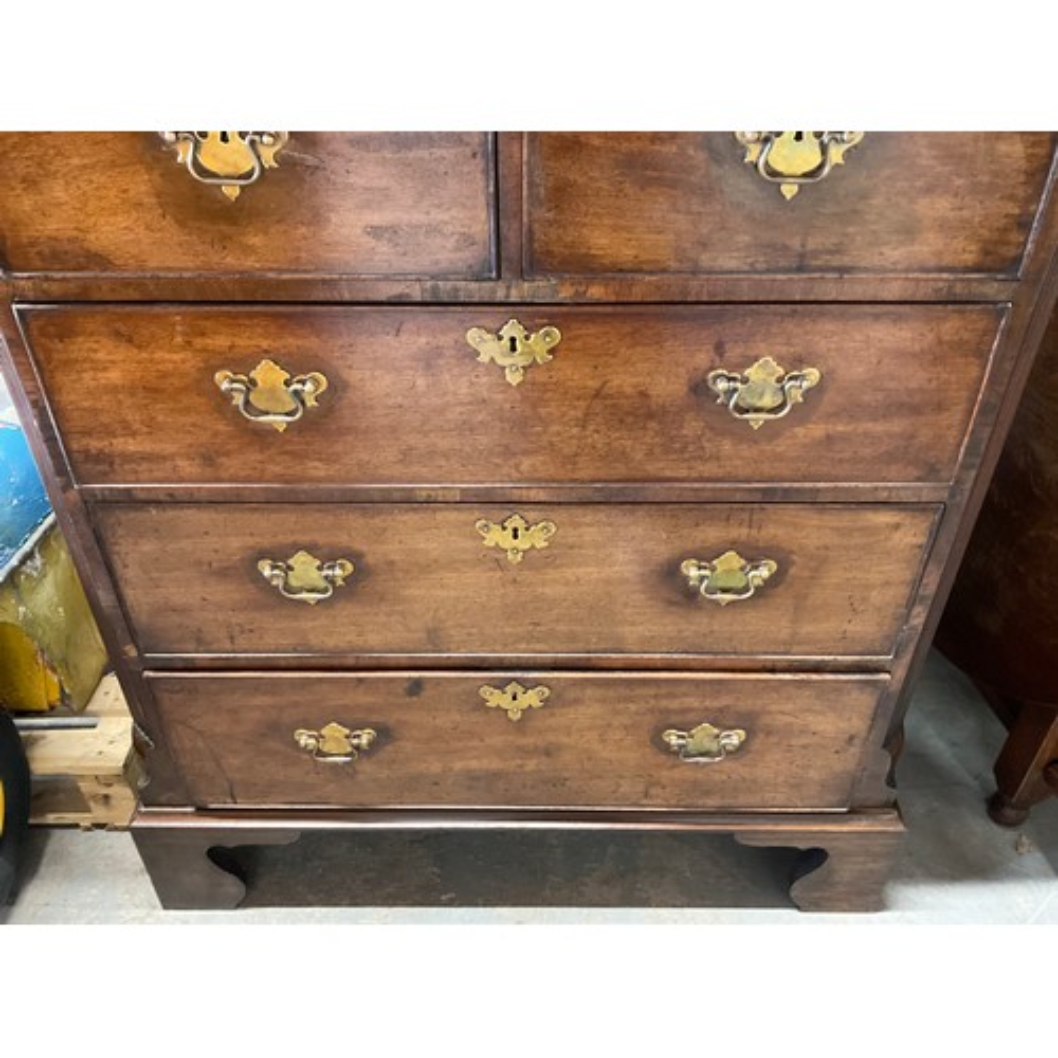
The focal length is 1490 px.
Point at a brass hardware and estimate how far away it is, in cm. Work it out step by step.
Position in the image: (227, 157)
Edges: (176, 155), (274, 157)
Size in the image = √((274 − 176)² + (157 − 155)²) = 98 px
Actual size ≈ 8.8 cm
Depth = focal length × actual size ÷ size in the image = 1490 × 8.8 ÷ 98 = 133.8 cm
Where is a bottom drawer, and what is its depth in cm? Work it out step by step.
Position in the image: (519, 750)
Edges: (163, 731), (862, 743)
Size in the image = √((862 − 163)² + (743 − 731)²) = 699 px
Actual size ≈ 81.7 cm
Depth = focal length × actual size ÷ size in the image = 1490 × 81.7 ÷ 699 = 174.2 cm
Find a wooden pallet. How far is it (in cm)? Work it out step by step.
Position in the image: (85, 767)
Edges: (62, 826), (117, 682)
Size in the image = √((117 − 62)² + (826 − 682)²) = 154 px
Actual size ≈ 20.2 cm
Depth = focal length × actual size ÷ size in the image = 1490 × 20.2 ÷ 154 = 195.4 cm
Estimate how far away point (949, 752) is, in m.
2.117
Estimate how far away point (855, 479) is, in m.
1.534
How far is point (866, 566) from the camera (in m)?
1.596
